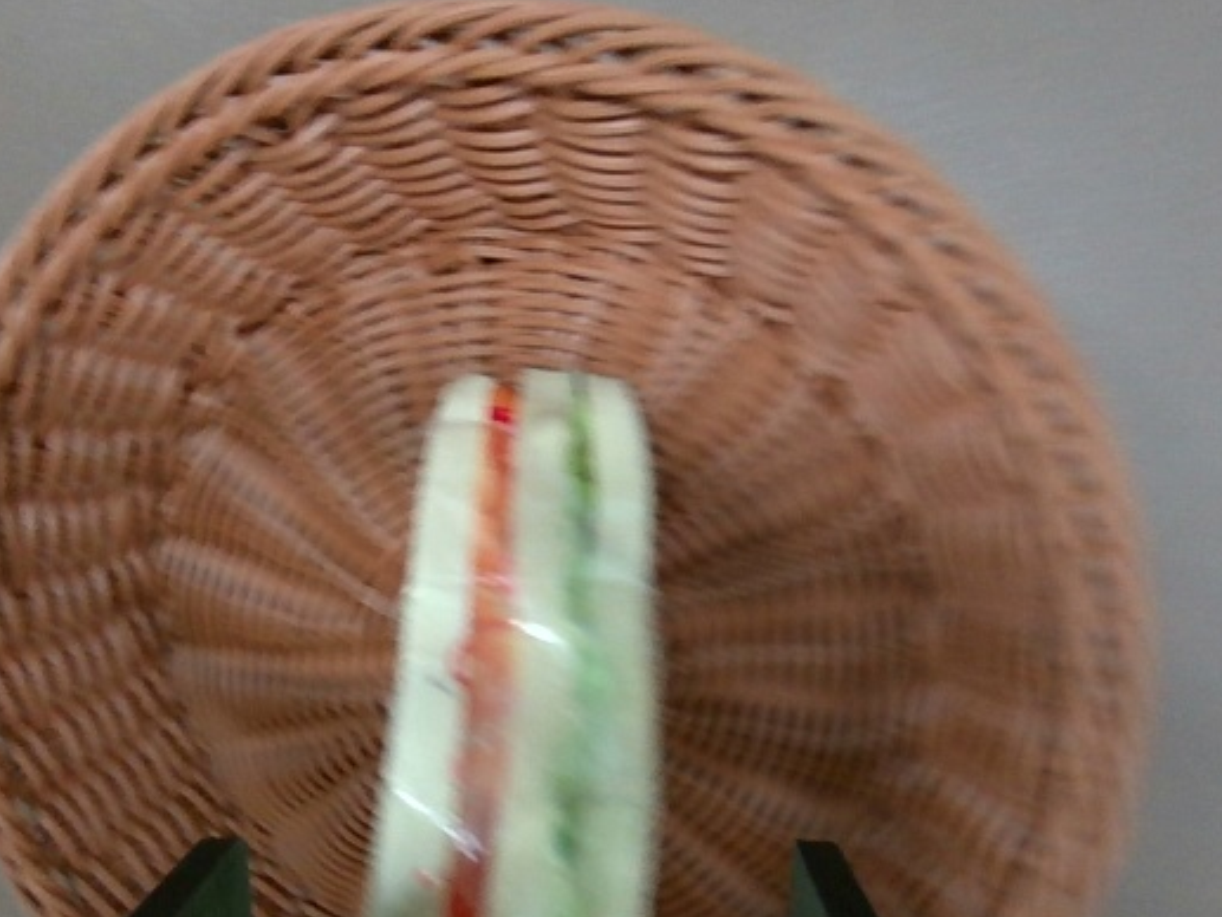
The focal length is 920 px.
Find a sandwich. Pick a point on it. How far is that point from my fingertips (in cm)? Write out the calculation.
Where the fingertips would meet: pixel (527, 854), depth: about 16.3 cm
Sandwich: pixel (521, 788), depth: about 16.2 cm
Ahead = object depth - fingertip depth = 16.2 - 16.3 = -0.1 cm
Right of the fingertips: about -0.1 cm
Down from the fingertips: about -1.2 cm
Distance = sqrt(ahead^2 + right^2 + down^2) = sqrt((-0.1)^2 + (-0.1)^2 + (-1.2)^2) = 1.2 cm
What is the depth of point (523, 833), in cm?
15.8
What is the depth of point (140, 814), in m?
0.269
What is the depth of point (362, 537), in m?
0.259
